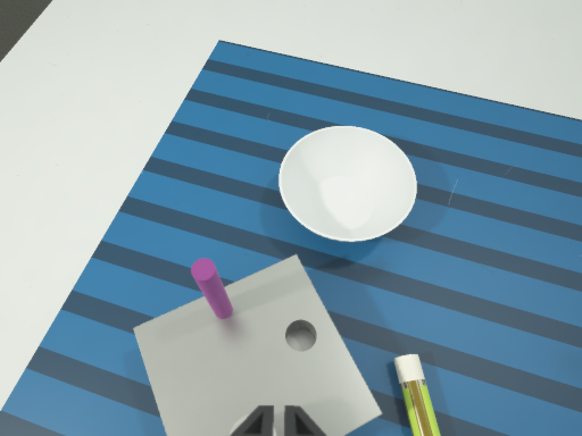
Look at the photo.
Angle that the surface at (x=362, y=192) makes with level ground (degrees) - 1°
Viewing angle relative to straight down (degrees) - 28°
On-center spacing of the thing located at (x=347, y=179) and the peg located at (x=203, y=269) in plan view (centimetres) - 11.5 cm
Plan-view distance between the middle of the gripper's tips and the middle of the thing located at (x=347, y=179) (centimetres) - 15.1 cm
